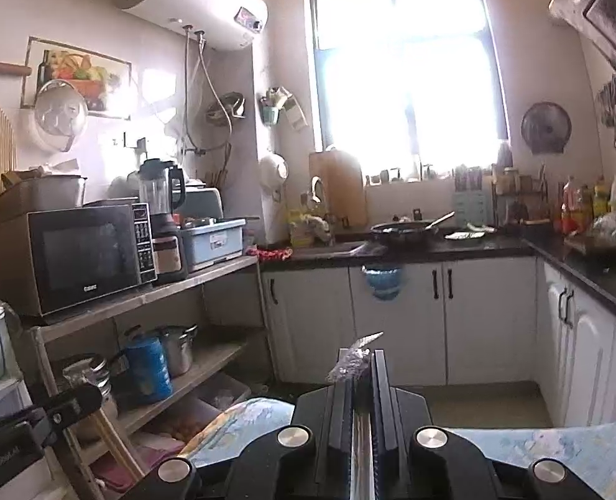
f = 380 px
(1) What's farther from the viewpoint: the point at (547,466) or the floral-clothed table seen at (600,456)? Answer in a sentence.
Solution: Of the point at (547,466) and the floral-clothed table seen at (600,456), the one farther from the camera is the floral-clothed table seen at (600,456).
(2) How far is the point at (160,34) from me, looking through this camera in m? Answer in a sentence.
Solution: The scene depth at the point at (160,34) is 1.64 meters.
(3) I'm trying to tell which is farther from the camera, the point at (244,320) or the point at (281,47). Answer in a sentence.
Solution: Between the point at (244,320) and the point at (281,47), the greater distance from the camera belongs to the point at (281,47).
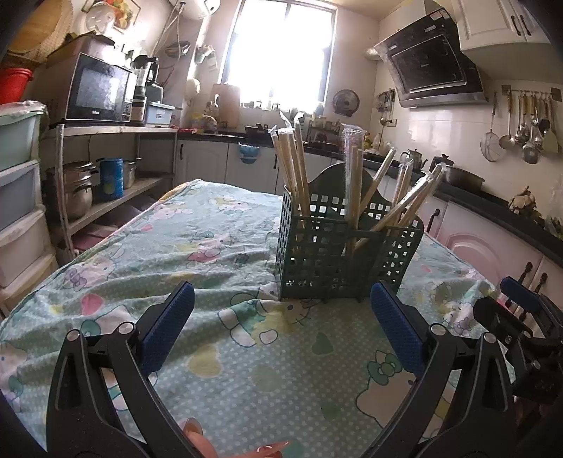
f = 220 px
(4) What's farther from the viewpoint: the point at (384,118) or the worktop seen at (176,254)? Answer in a sentence.
Solution: Of the point at (384,118) and the worktop seen at (176,254), the one farther from the camera is the point at (384,118).
(5) How far is the pale green cloth seen at (246,381) from me, looking through this camera in m? Answer in a sentence.
Solution: The scene depth at the pale green cloth seen at (246,381) is 0.14 meters.
(6) I'm trying to tell which is farther from the camera, the green lattice basket seen at (317,257) or the point at (455,164). Answer in a sentence.
Solution: Between the green lattice basket seen at (317,257) and the point at (455,164), the greater distance from the camera belongs to the point at (455,164).
